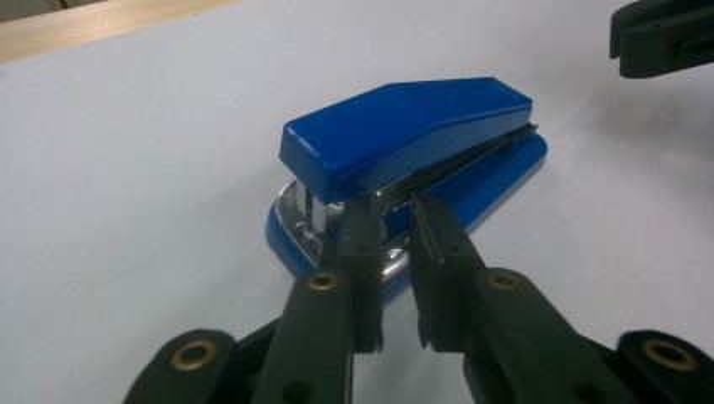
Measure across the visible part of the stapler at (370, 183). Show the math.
Actual size ≈ 11.2 cm
Edge pixels: (282, 258), (493, 80)
Size in the image = √((493 − 282)² + (258 − 80)²) = 276 px
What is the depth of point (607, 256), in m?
0.150
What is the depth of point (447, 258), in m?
0.074
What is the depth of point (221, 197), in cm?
15.3
